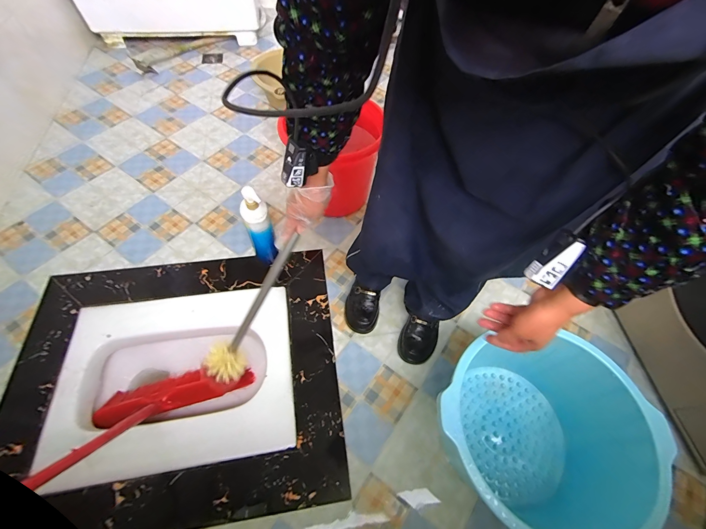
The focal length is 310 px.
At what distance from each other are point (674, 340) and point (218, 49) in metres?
2.117

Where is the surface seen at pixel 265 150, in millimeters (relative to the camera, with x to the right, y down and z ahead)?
(-333, -436, 1184)

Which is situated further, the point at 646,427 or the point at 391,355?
the point at 391,355

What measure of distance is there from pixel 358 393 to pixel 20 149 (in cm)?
142.5

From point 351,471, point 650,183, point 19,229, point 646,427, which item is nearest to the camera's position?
point 650,183

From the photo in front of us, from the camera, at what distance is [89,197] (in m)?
1.037

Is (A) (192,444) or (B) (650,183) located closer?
(B) (650,183)

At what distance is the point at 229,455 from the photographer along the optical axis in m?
0.688

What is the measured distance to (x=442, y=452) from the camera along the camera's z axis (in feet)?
2.297

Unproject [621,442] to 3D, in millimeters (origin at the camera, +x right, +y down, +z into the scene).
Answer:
(486, 322, 563)

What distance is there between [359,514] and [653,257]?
676 millimetres

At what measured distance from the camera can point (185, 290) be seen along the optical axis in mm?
885

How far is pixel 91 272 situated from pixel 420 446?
39.96 inches

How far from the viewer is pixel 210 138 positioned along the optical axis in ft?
4.000

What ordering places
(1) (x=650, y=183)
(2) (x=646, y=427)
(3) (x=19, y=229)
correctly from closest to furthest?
(1) (x=650, y=183), (2) (x=646, y=427), (3) (x=19, y=229)

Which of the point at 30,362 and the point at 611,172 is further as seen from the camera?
the point at 30,362

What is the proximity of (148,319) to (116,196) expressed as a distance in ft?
1.607

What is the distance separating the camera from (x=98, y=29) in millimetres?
1424

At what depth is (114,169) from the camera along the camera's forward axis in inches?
43.62

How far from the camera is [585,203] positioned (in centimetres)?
40.0

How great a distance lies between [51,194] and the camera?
103.9 centimetres

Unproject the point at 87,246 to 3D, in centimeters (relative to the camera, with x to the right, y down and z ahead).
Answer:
(-80.2, -5.5, 93.9)

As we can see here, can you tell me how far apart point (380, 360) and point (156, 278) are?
681mm
